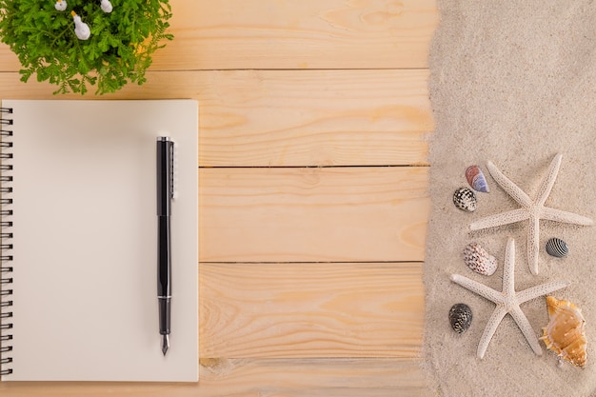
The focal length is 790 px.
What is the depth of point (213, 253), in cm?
59.9
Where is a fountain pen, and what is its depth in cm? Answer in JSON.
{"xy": [165, 235], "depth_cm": 58.6}
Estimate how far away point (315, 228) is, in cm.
59.9
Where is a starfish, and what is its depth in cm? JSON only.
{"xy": [529, 209], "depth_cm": 58.9}
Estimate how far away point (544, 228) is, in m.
0.60
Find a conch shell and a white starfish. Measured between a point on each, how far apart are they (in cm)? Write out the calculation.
Conch shell: pixel (566, 331), depth ≈ 57.6 cm
White starfish: pixel (507, 301), depth ≈ 59.0 cm
Difference across the image ≈ 4.4 cm
Depth difference = 59.0 - 57.6 = 1.4 cm
Distance = √(difference across the image² + depth difference²) = √(4.4² + 1.4²) = 4.6 cm
